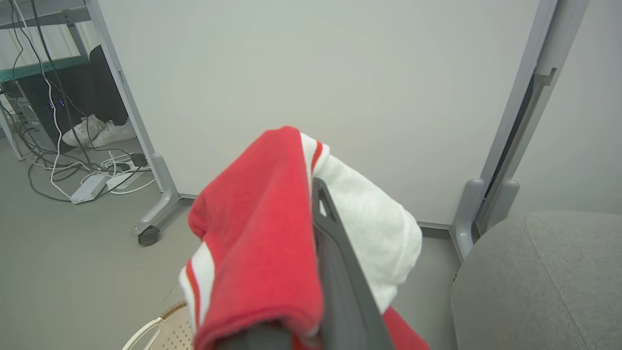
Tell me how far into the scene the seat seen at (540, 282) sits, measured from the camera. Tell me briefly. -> About 25.9 centimetres.
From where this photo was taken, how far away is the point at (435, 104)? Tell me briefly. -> About 51.0 centimetres.
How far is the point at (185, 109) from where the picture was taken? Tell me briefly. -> Approximately 66.5 centimetres.
